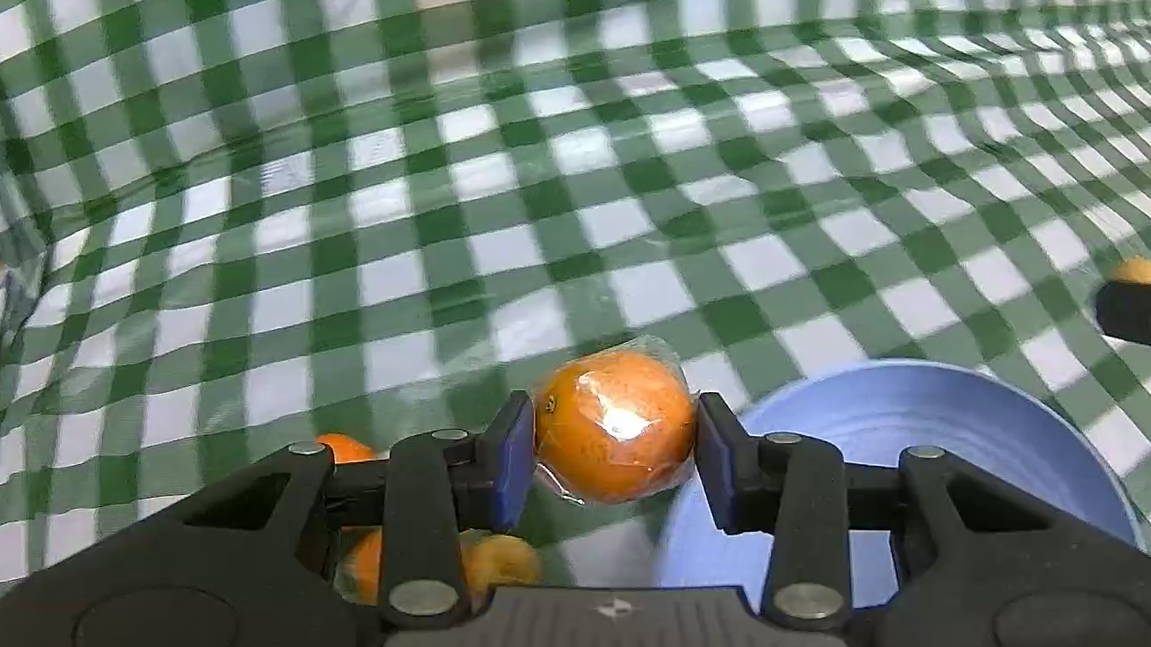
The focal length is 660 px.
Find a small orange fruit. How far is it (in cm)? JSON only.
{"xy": [615, 422], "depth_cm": 13.5}
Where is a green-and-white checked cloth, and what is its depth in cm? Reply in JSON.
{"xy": [396, 37], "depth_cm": 39.6}
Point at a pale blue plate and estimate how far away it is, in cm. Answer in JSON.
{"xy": [874, 410], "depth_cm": 25.5}
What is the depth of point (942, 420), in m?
0.252
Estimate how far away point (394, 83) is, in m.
0.412
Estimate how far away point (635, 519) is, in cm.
24.1
